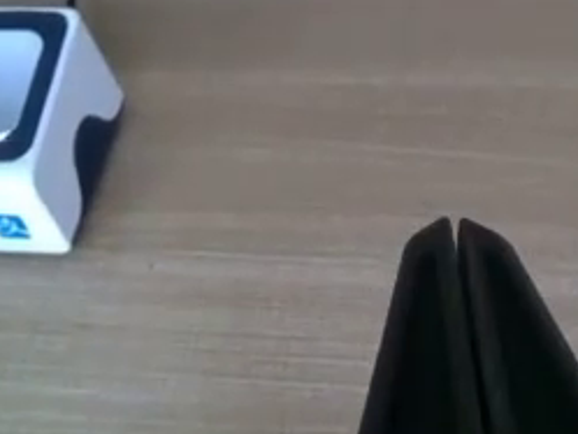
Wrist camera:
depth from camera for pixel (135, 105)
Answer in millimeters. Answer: About 453 millimeters.
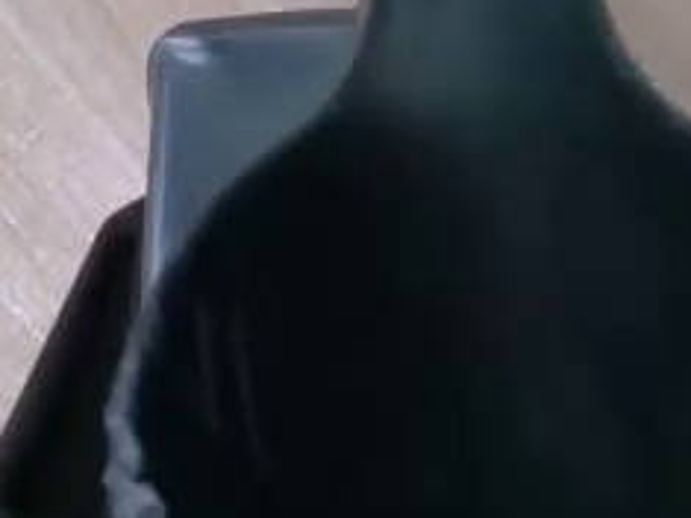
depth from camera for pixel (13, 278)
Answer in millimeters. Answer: About 247 millimeters.
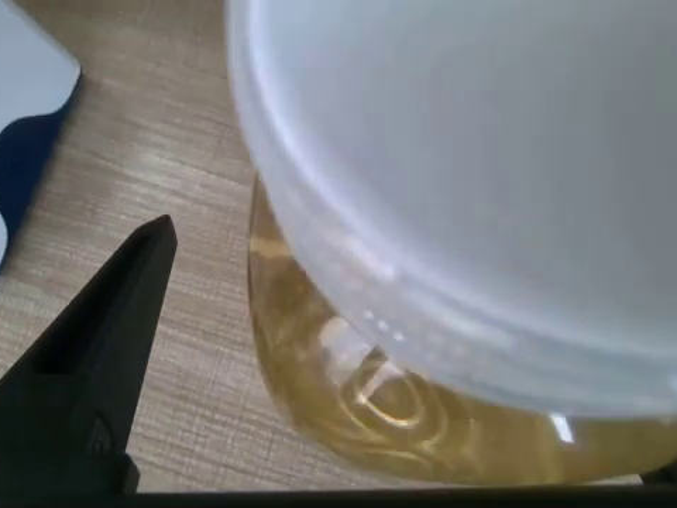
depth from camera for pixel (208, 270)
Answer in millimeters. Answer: About 195 millimeters.
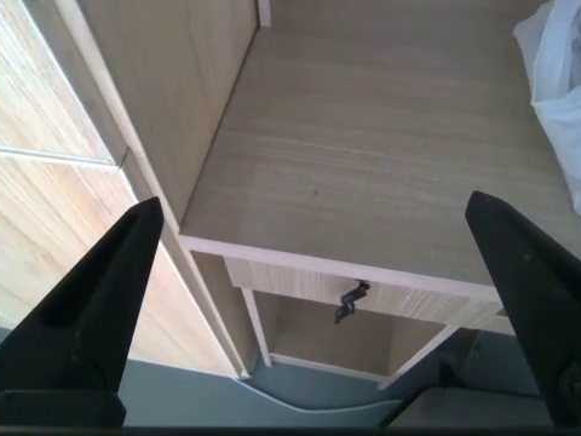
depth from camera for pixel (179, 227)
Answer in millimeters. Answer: About 343 millimeters.
